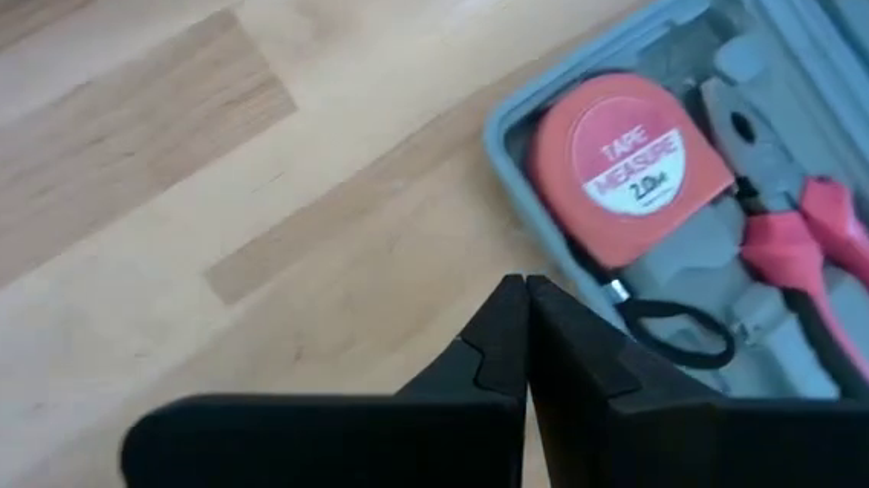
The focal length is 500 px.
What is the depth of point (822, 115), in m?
0.188
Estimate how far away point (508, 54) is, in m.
0.190
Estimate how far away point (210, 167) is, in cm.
16.9
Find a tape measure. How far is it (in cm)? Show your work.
Location: (626, 167)
Endpoints: (566, 95), (671, 230)
Apparent size = √((671 - 566)² + (230 - 95)²) = 171 px
True size ≈ 5.9 cm
Depth = focal length × true size / apparent size = 500 × 5.9 / 171 = 17.3 cm
